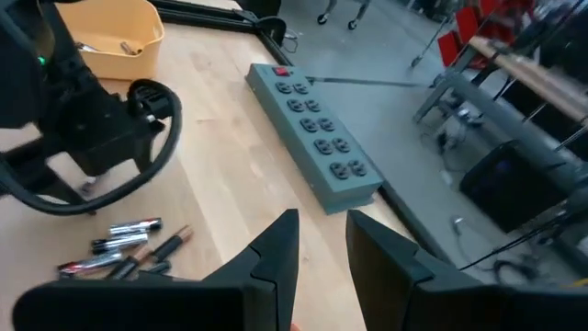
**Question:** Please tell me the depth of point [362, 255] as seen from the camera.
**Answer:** 0.09 m

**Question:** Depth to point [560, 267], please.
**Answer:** 2.09 m

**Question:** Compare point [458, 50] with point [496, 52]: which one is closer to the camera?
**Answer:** Point [496, 52]

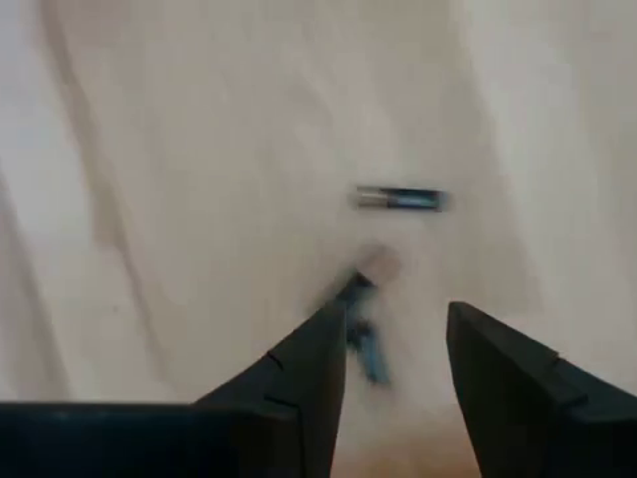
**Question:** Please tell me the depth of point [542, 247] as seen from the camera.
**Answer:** 0.20 m

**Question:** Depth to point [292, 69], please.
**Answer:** 0.21 m

